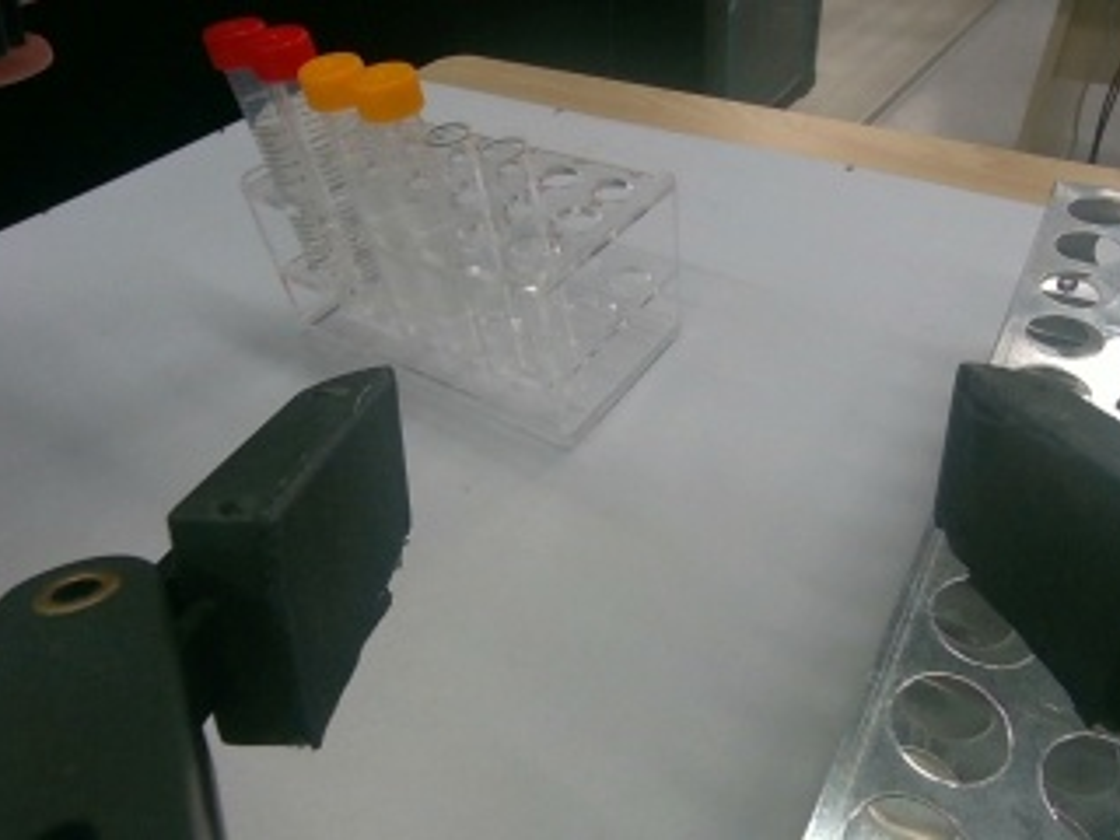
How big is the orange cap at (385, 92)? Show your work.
Actual size ≈ 2.0 cm
Edges: (355, 92), (421, 92)
Size in pixels = 421 - 355 = 66 px
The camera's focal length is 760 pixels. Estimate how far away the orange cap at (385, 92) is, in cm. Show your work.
Depth = focal length · actual size / size in pixels = 760 · 2.0 / 66 = 23.0 cm
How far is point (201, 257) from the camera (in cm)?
40.3
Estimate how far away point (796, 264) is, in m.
0.36
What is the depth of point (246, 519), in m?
0.07
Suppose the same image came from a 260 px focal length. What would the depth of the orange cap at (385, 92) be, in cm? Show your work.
Depth = focal length · actual size / size in pixels = 260 · 2.0 / 66 = 7.9 cm
